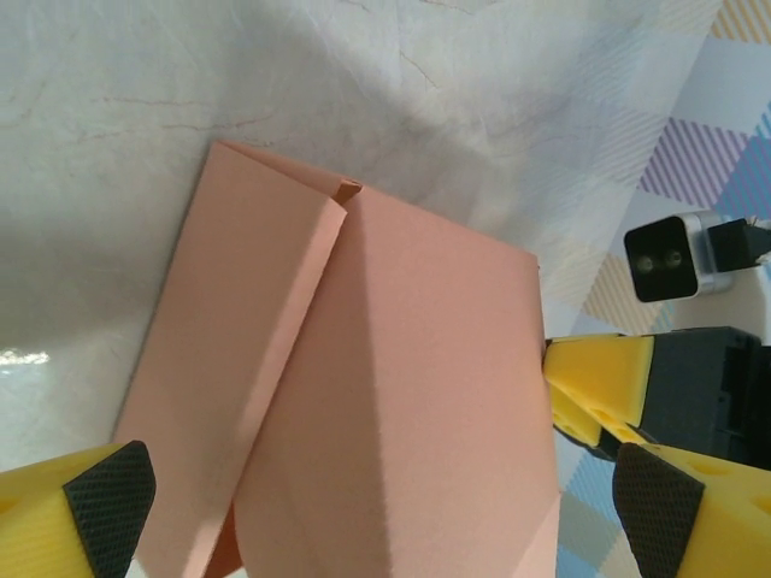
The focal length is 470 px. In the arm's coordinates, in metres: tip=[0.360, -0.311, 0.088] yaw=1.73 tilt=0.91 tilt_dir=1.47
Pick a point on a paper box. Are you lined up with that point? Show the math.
Paper box: pixel (339, 410)
Going straight down, the gripper lands at: (336, 436)
Error right in the picture ≈ 0.003 m
Error up in the picture ≈ 0.002 m
Picture right, in the arm's axes = (cos(yaw), sin(yaw)) = (cos(1.73), sin(1.73)) = (-0.159, 0.987)
Picture up, in the arm's axes = (-sin(yaw), cos(yaw)) = (-0.987, -0.159)
Move = error right · picture right + error up · picture up = 0.003 · (-0.159, 0.987) + 0.002 · (-0.987, -0.159) = (-0.002, 0.003) m
Goal = tip + move = (0.360, -0.311) + (-0.002, 0.003) = (0.358, -0.308) m
Length of the move = √((-0.002)² + 0.003²) = 0.004 m
Lined up (within 0.02 m)? 0.004 < 0.02, so yes
